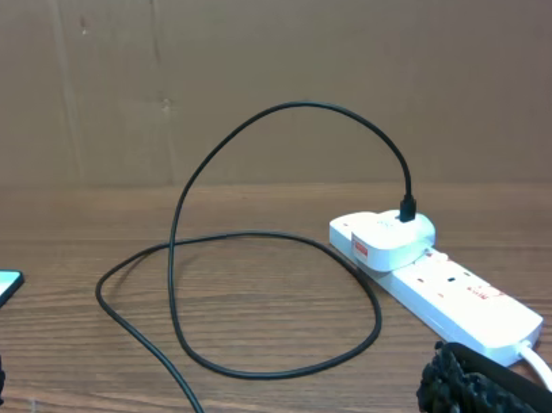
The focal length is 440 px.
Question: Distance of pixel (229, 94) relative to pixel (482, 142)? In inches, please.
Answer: I'd say 13.3 inches.

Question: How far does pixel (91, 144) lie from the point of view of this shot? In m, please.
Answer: Depth: 0.620 meters.

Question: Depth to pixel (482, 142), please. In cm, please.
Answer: Maybe 61.0 centimeters.

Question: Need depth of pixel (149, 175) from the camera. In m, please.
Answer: It's about 0.639 meters away.

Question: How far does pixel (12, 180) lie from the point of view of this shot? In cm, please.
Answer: Close to 64.8 centimeters.

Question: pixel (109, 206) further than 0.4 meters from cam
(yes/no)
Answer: yes

